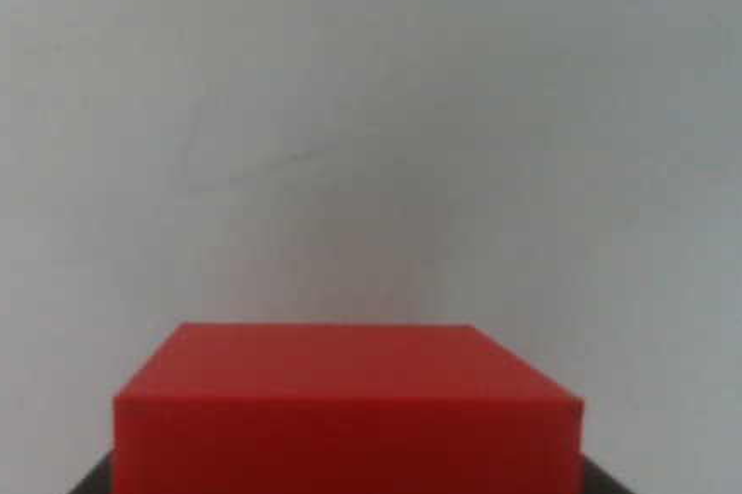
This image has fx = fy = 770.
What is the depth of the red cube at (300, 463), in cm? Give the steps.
Physical size ≈ 5.4 cm
Endpoints: (113, 463), (580, 463)
Apparent size = 580 - 113 = 467 px
Depth = focal length * physical size / apparent size = 770 * 5.4 / 467 = 8.9 cm
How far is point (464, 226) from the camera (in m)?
0.162
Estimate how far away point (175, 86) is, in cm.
15.5
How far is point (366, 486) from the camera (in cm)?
8.7
